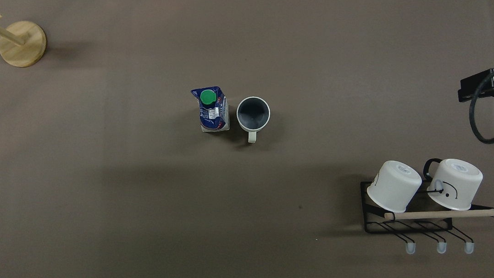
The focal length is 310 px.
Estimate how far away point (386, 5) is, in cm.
89.2
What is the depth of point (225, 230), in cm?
82.7
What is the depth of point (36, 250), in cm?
81.5
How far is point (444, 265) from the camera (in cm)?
81.6
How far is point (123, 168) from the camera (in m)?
0.84
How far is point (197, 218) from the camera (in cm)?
83.6
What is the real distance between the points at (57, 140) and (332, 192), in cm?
75.4
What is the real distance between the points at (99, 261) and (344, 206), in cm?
65.6
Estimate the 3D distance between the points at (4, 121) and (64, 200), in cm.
27.8
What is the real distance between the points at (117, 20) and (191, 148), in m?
0.42
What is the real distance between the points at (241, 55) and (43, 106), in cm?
56.4
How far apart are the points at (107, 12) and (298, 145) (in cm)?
65.3
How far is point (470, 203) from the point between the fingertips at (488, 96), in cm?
30.6
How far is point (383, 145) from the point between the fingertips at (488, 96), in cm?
34.4
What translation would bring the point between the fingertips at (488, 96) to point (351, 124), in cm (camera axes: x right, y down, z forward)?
-11.1, 4.4, 33.4
